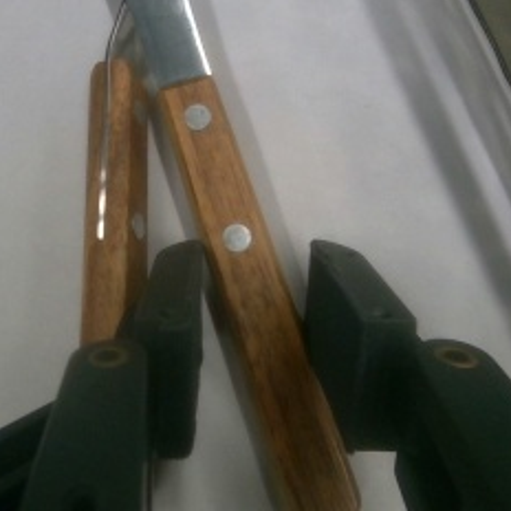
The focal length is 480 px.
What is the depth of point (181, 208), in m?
0.115
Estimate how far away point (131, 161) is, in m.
0.103
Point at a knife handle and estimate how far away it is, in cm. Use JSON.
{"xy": [309, 474], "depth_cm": 8.3}
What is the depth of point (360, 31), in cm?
12.2
